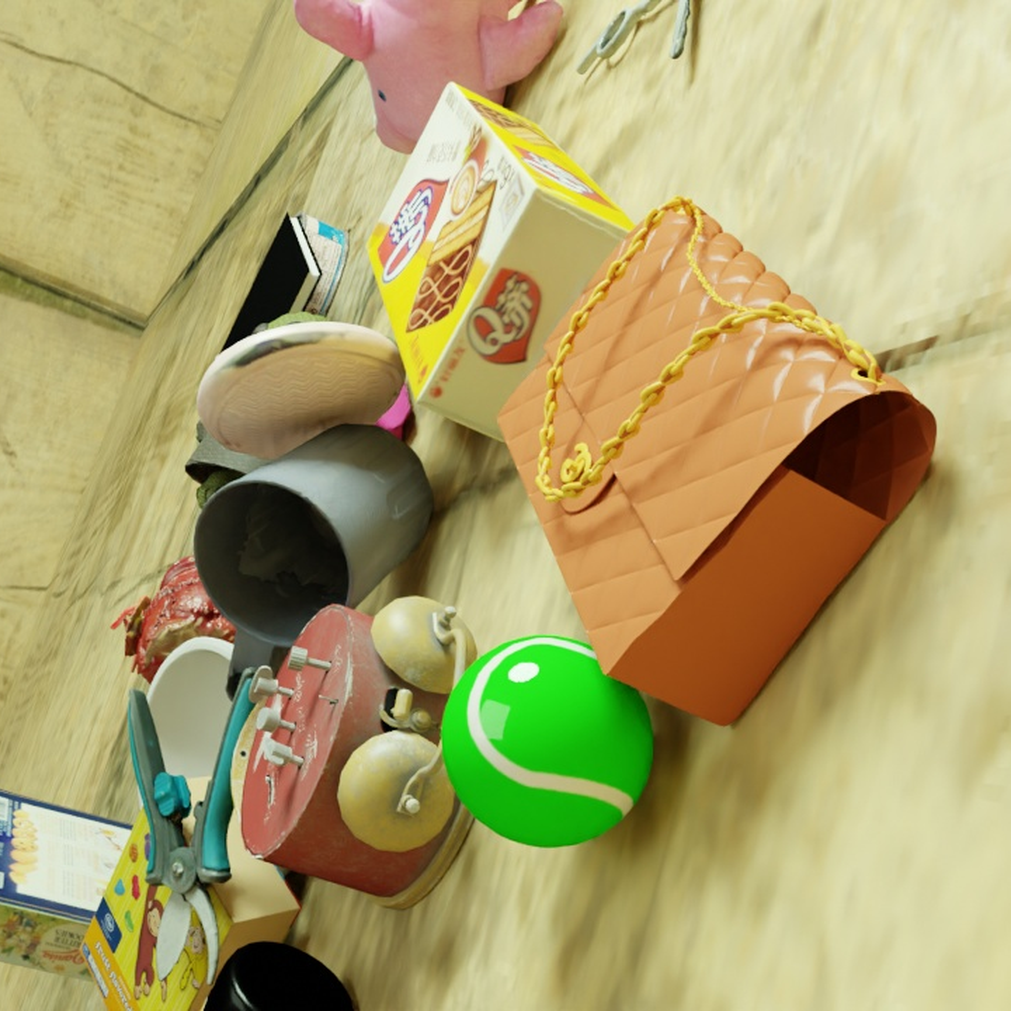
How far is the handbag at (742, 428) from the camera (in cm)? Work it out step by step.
Edge pixels: (862, 347), (605, 671)
Physical span across the line of sight ≈ 13.4 cm
Apparent span = sqrt((862 - 605)^2 + (671 - 347)^2) = 414 px
Focal length ≈ 1290 px
Depth = focal length * physical span / apparent span = 1290 * 13.4 / 414 = 41.8 cm
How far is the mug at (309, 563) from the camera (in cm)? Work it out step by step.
Edge pixels: (209, 599), (422, 467)
Physical span across the line of sight ≈ 12.5 cm
Apparent span = sqrt((422 - 209)^2 + (599 - 467)^2) = 251 px
Depth = focal length * physical span / apparent span = 1290 * 12.5 / 251 = 64.2 cm
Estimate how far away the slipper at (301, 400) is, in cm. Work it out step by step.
Edge pixels: (198, 421), (398, 350)
Physical span across the line of sight ≈ 11.5 cm
Apparent span = sqrt((398 - 198)^2 + (421 - 350)^2) = 212 px
Depth = focal length * physical span / apparent span = 1290 * 11.5 / 212 = 70.0 cm
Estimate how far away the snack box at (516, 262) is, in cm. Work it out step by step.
Edge pixels: (548, 137), (414, 405)
Physical span across the line of sight ≈ 15.1 cm
Apparent span = sqrt((548 - 414)^2 + (405 - 137)^2) = 300 px
Depth = focal length * physical span / apparent span = 1290 * 15.1 / 300 = 64.9 cm
